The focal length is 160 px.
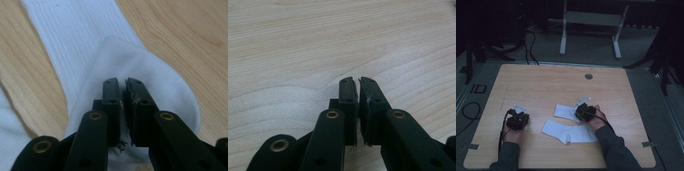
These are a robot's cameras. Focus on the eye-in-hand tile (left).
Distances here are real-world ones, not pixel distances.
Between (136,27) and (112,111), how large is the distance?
0.288 feet

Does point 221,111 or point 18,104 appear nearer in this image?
point 18,104

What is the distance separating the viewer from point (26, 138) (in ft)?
0.322

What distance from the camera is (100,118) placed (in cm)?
7.1

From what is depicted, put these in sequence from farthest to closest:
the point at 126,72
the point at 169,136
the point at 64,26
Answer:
the point at 64,26 > the point at 126,72 > the point at 169,136

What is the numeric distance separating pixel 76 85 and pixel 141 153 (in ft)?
0.207

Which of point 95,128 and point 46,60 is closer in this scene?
point 95,128

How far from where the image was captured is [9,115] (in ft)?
0.326

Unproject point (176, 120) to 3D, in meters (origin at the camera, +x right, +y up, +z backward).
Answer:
(0.027, -0.015, -0.070)

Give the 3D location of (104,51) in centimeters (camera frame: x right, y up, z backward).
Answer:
(-0.7, 2.6, -11.8)

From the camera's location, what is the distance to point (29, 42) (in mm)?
117

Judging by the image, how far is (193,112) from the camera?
0.108 metres

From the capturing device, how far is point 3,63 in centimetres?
10.9

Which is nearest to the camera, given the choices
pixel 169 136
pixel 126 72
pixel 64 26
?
pixel 169 136

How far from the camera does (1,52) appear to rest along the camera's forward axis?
0.111 metres

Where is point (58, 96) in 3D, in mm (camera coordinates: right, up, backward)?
(-40, -8, -110)

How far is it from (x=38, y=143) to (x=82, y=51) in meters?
0.080

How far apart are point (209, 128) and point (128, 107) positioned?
0.076 metres

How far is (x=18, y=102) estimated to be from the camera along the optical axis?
0.342 feet

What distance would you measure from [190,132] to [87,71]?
0.080 meters

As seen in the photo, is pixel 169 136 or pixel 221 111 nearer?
pixel 169 136

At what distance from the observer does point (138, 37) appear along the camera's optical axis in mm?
133

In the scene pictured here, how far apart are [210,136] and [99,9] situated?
13.5cm
